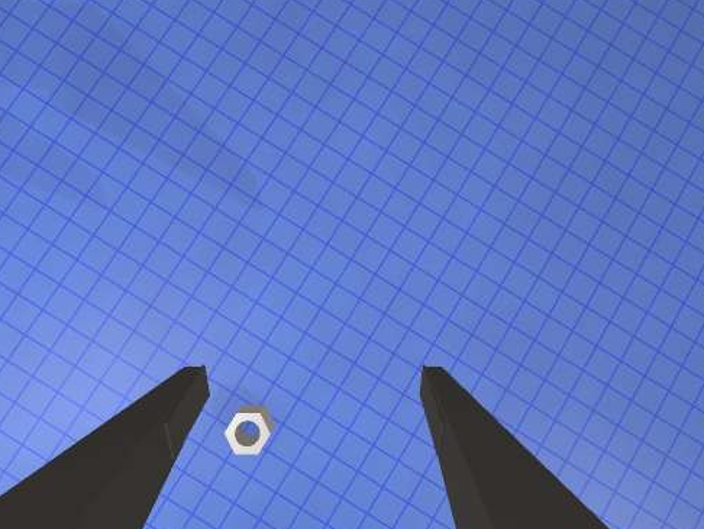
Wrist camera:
The actual distance between the spot at 264,23 and the nut at 245,439 is close to 22.1 centimetres.
The distance from the camera to the nut at 245,439 comes out to 16.3 centimetres.
The spot at 652,29 sits 18.2 centimetres from the camera.
The spot at 504,302 lies at roughly 17.3 centimetres from the camera.
The spot at 374,147 sits 17.6 centimetres from the camera.
The camera sees the spot at 116,218 at a depth of 17.1 centimetres.
From the lens, the spot at 678,34 is about 18.2 centimetres away.
From where the picture was taken, the spot at 696,367 is about 17.3 centimetres away.
